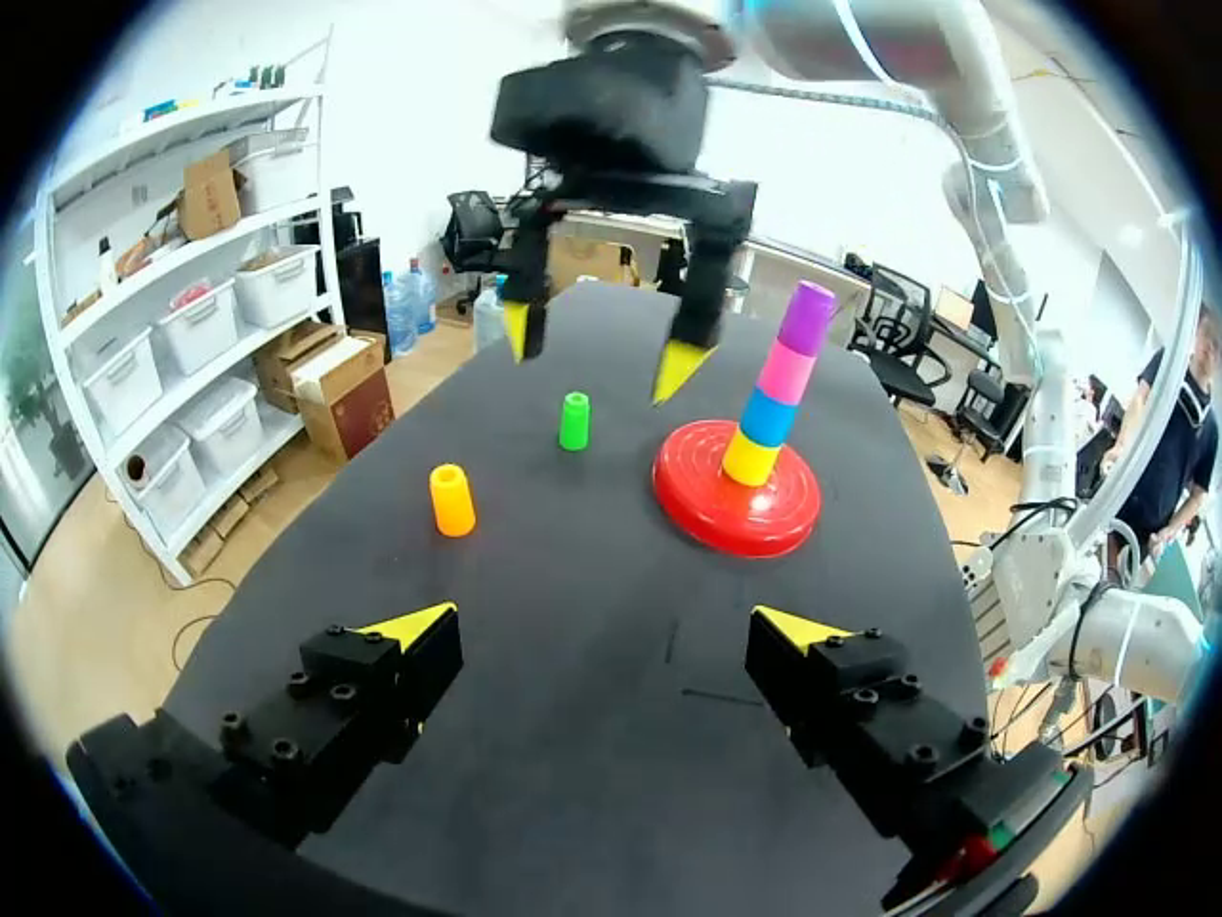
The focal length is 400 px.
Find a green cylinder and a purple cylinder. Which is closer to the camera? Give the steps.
Green cylinder: at (575, 411), depth ≈ 38.8 cm
Purple cylinder: at (812, 304), depth ≈ 25.9 cm
Comparison: 25.9 < 38.8
Closer: purple cylinder
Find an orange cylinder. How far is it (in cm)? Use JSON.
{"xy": [447, 482], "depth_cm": 29.5}
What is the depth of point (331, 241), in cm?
110.3
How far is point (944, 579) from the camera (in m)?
0.328
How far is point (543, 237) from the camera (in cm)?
19.1
